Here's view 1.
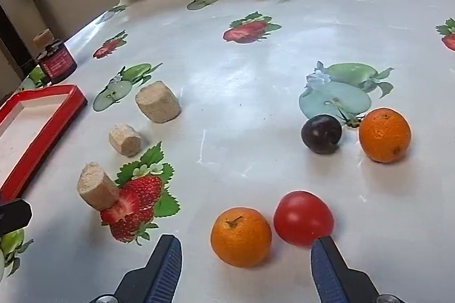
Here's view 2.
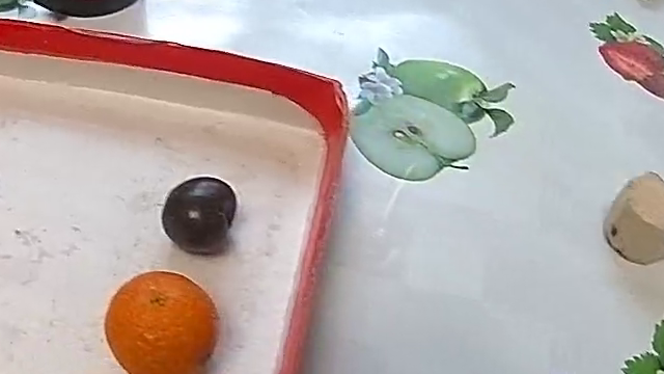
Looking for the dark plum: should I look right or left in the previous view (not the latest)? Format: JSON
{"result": "right"}
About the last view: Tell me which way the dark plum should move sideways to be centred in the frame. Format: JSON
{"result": "right"}
